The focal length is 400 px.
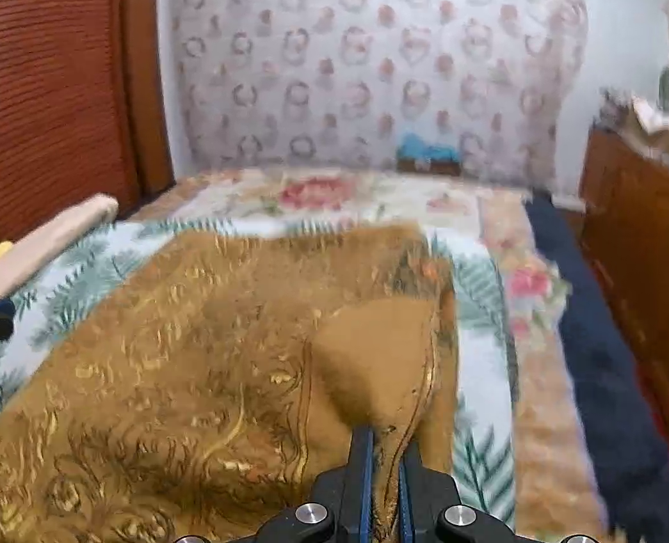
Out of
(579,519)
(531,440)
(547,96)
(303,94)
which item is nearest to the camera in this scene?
(579,519)

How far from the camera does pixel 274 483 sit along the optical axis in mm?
129

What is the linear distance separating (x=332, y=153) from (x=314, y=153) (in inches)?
4.02

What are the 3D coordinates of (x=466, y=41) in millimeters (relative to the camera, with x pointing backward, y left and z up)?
(-1692, -617, 1203)

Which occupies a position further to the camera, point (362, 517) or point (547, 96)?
point (547, 96)

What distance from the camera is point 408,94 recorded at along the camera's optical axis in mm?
1908

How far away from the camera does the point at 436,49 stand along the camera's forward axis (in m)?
1.758

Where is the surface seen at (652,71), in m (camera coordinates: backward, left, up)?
(-1.426, -1.644, 1.208)

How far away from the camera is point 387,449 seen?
0.098 meters

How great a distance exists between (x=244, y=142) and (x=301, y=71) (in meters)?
0.534

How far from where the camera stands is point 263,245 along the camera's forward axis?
0.358 metres

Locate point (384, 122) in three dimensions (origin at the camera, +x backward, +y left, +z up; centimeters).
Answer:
(-200.7, -24.6, 80.7)

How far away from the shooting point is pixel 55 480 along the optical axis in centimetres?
13.4

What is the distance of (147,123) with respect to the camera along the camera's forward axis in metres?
1.985

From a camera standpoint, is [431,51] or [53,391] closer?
[53,391]

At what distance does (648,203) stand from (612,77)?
0.919 m

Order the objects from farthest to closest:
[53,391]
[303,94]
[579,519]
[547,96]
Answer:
1. [303,94]
2. [547,96]
3. [579,519]
4. [53,391]

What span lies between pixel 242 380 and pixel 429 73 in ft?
6.670

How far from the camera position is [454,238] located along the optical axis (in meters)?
0.387

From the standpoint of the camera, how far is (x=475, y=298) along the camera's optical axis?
29.4 centimetres

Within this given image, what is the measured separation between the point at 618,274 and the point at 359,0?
6.000 feet

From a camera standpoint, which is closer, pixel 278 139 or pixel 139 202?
pixel 139 202

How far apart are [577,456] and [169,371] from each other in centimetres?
49.5
